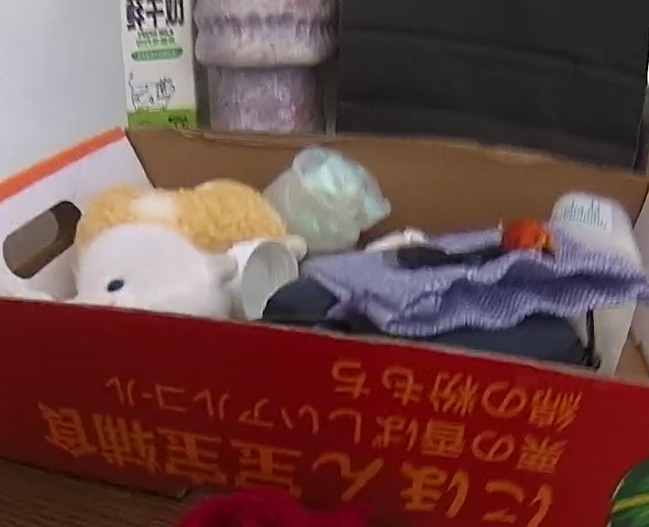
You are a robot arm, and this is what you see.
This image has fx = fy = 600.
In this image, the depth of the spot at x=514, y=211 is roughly 0.339 metres.
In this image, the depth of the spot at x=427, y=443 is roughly 0.142 metres.
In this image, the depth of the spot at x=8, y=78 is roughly 0.728 metres.
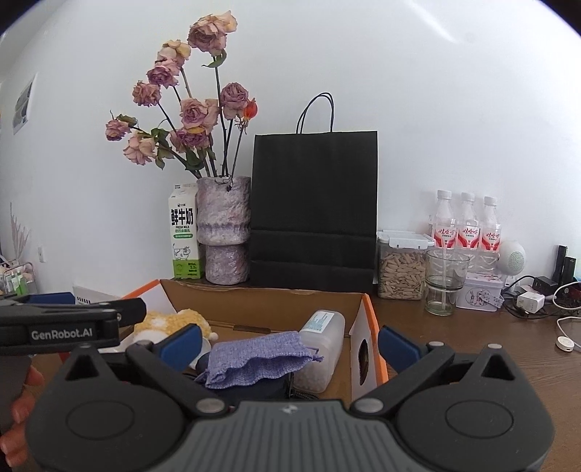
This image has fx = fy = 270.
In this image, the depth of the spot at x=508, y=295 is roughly 0.473 metres.
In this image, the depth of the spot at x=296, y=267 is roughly 0.545 metres.
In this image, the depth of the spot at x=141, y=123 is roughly 0.673 metres.
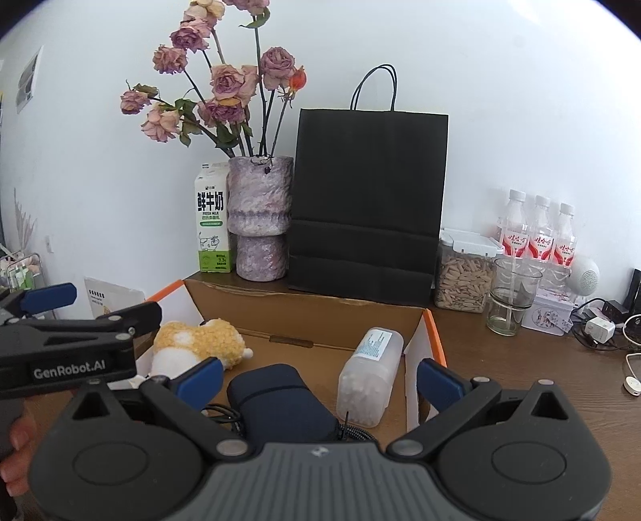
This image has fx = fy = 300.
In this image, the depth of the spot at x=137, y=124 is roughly 0.644 metres.
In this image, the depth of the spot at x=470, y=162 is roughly 0.482 metres.
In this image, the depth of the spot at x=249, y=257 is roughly 0.567 metres.
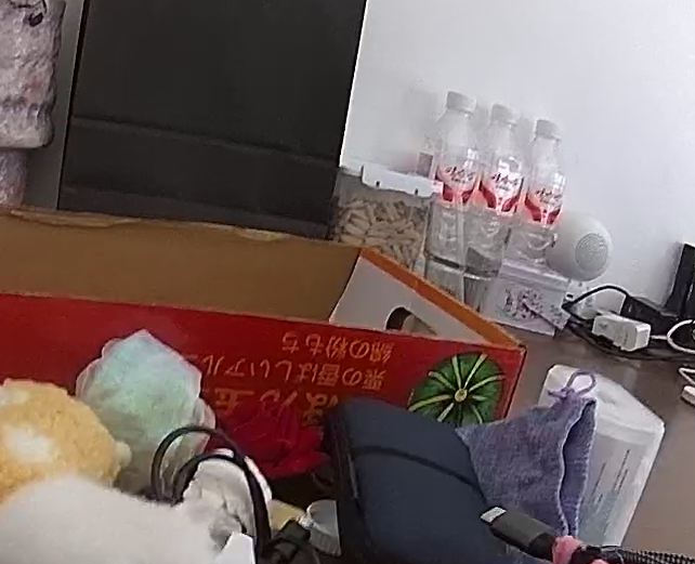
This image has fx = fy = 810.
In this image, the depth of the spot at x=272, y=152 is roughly 0.759 metres.
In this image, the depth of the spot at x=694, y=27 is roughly 1.008 metres.
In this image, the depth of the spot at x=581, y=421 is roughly 0.314 metres.
